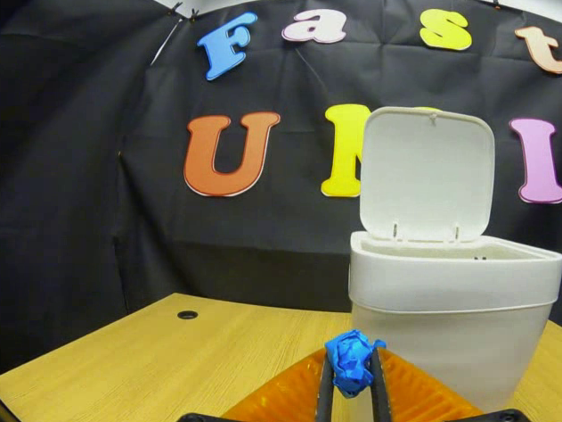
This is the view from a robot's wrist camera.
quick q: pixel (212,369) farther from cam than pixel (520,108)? No
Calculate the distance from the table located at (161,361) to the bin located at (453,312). Roughly 20.9 inches
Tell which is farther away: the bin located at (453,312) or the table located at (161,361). The table
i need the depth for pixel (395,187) Roughly 13.2 inches
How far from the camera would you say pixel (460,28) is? Roughly 24.7 inches
